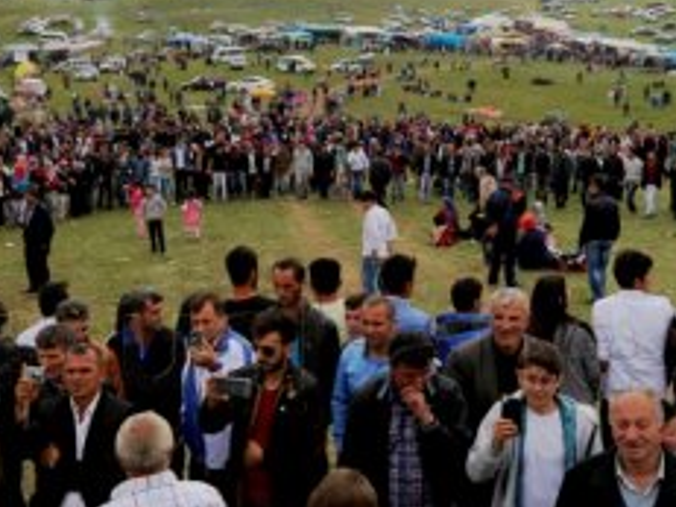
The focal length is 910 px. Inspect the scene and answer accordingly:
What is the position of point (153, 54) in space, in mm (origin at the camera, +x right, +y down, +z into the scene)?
(-13093, -14249, 64124)

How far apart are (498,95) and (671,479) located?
154 feet

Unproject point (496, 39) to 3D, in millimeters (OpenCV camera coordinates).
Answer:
(11533, -15540, 64169)

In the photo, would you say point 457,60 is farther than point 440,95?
Yes

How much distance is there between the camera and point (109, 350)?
5.99 m

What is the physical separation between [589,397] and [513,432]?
1.49m

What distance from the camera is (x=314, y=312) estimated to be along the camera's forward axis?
6.10 meters

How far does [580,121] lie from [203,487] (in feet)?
138

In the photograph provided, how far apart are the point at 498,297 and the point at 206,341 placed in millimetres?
1738

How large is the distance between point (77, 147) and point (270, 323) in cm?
2330

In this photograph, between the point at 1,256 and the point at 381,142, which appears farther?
the point at 381,142

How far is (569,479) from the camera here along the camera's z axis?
3630 millimetres

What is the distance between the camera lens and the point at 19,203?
20621 millimetres

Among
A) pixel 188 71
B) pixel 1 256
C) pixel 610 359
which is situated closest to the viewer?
pixel 610 359

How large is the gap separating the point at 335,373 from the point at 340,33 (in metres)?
67.2

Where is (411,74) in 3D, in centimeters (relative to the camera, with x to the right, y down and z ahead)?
(439, -1064, 5289)

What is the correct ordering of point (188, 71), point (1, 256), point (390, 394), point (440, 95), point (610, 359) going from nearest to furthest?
point (390, 394) → point (610, 359) → point (1, 256) → point (440, 95) → point (188, 71)

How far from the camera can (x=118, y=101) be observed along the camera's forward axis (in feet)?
153

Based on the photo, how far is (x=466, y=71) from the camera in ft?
180

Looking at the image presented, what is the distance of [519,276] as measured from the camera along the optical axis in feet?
49.3

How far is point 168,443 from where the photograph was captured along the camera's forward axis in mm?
3668

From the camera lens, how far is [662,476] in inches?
139

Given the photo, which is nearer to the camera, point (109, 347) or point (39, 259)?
point (109, 347)
